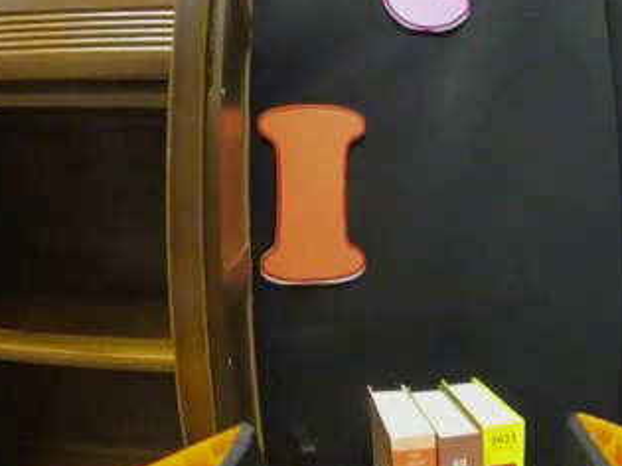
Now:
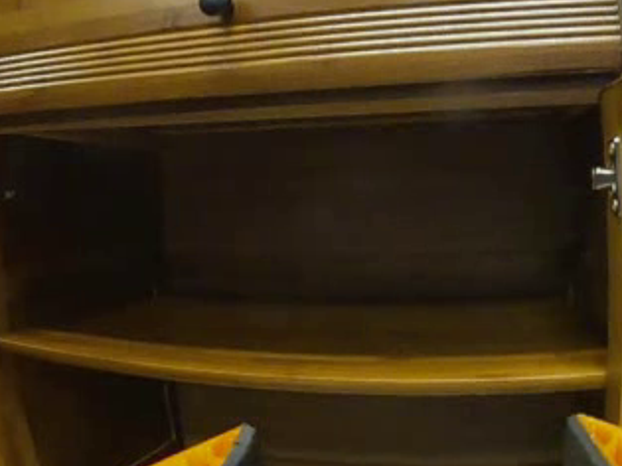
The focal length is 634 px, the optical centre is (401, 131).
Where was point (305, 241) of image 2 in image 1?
[4, 246]
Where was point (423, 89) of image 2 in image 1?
[50, 87]
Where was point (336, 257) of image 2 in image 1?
[32, 262]
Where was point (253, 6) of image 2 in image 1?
out of view
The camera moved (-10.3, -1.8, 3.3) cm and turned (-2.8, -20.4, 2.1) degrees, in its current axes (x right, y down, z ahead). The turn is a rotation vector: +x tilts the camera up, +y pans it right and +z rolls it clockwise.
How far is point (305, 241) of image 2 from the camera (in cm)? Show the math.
In image 1: (4, 246)
Lens distortion: too large to triangulate
Depth by eye ≈ 77.6 cm
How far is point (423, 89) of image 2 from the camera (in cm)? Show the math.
In image 1: (50, 87)
Lens distortion: too large to triangulate
Depth by eye ≈ 40.0 cm
